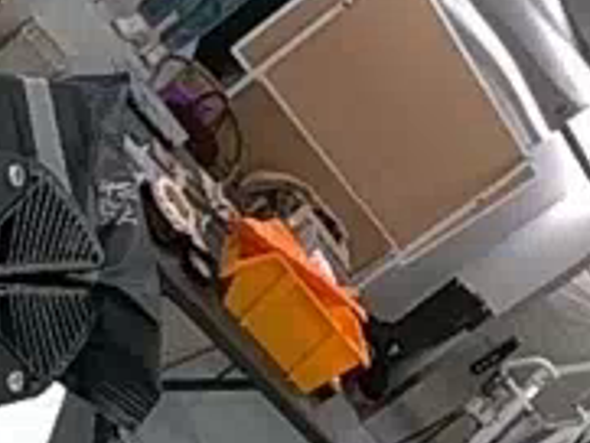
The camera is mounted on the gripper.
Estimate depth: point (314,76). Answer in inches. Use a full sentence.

Point (314,76) appears at a camera distance of 136.6 in.

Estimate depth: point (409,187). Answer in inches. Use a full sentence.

The distance from the camera to point (409,187) is 146.4 in.

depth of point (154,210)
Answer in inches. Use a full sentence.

Point (154,210) appears at a camera distance of 52.3 in.

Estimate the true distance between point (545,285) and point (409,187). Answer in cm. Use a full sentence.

As the crow flies, point (545,285) to point (409,187) is 151.4 cm.

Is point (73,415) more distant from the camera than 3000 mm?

No

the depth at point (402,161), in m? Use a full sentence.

Seen from the camera, point (402,161) lies at a depth of 3.665 m.

